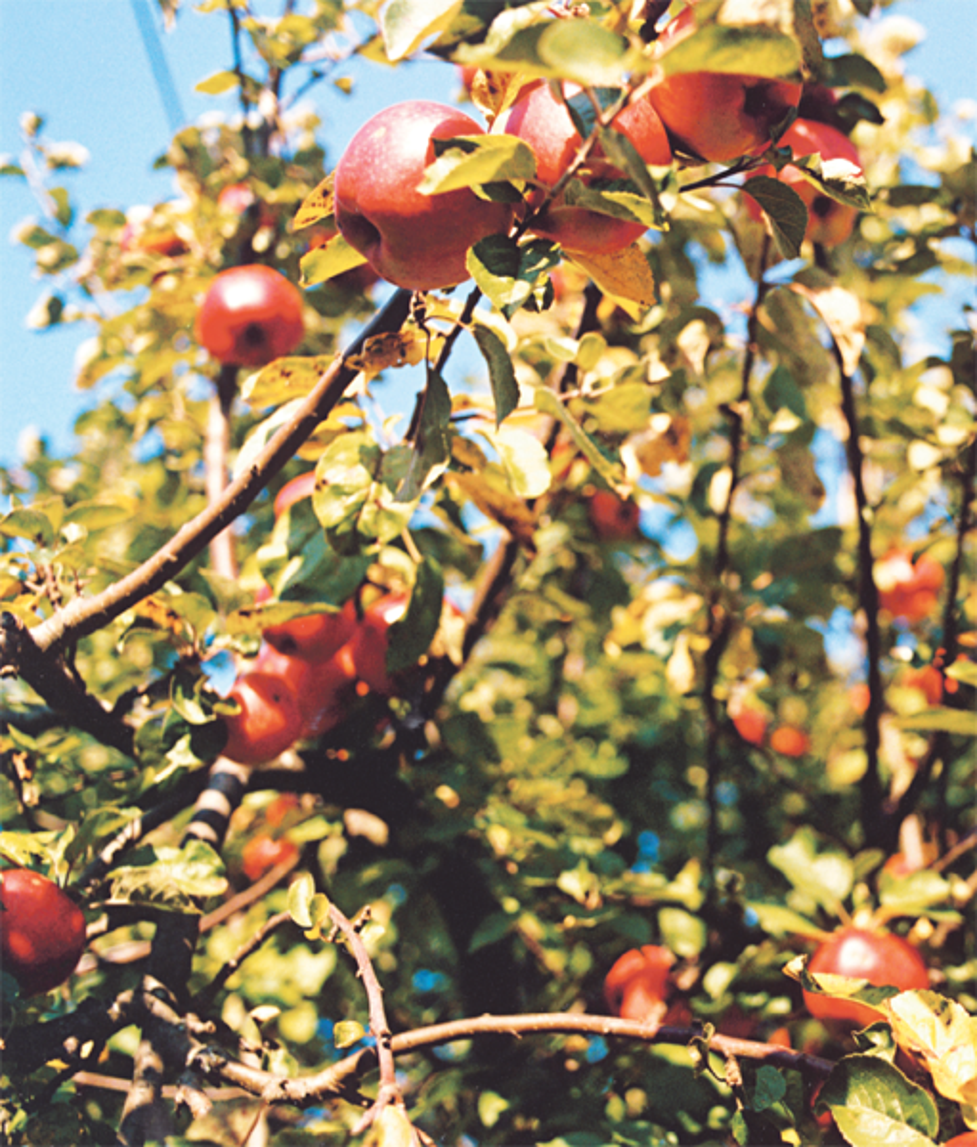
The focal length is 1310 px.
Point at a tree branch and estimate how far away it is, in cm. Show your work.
Position in the image: (226, 505)
Opposite edges: (43, 650), (410, 295)
Size in the image = sqrt((410 - 43)**2 + (650 - 295)**2) = 511 px
True size ~ 25.2 cm
Distance = focal length * true size / size in the image = 1310 * 25.2 / 511 = 64.6 cm
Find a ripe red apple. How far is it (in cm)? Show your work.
Position in the image: (398, 201)
Opposite edges: (385, 109), (436, 287)
Size in the image = sqrt((436 - 385)**2 + (287 - 109)**2) = 185 px
True size ~ 8.0 cm
Distance = focal length * true size / size in the image = 1310 * 8.0 / 185 = 56.6 cm
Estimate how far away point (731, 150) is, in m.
0.578
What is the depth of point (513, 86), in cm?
56.2
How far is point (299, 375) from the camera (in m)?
0.726
